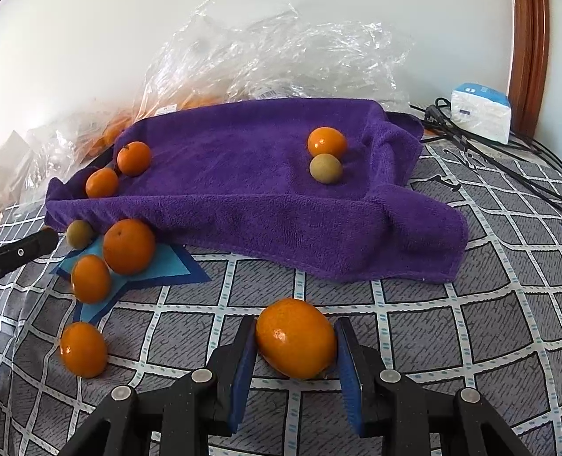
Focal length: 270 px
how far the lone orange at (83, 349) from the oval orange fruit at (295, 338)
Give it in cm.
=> 11.5 cm
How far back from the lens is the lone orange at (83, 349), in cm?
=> 10.7 cm
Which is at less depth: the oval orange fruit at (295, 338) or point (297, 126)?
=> the oval orange fruit at (295, 338)
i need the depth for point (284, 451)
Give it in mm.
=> 83 mm
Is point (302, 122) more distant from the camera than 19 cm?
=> yes
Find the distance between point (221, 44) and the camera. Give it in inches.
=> 14.1 in
